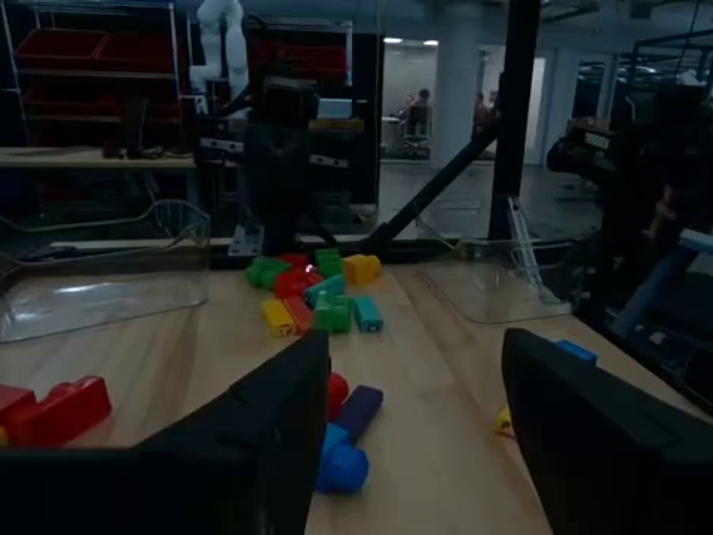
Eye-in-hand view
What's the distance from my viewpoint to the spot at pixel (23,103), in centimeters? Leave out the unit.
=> 371.8
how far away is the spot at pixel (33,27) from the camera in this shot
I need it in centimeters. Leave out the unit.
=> 373.4
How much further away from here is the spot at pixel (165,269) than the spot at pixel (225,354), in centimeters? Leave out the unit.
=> 12.4
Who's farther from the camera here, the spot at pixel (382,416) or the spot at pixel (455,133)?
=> spot at pixel (455,133)
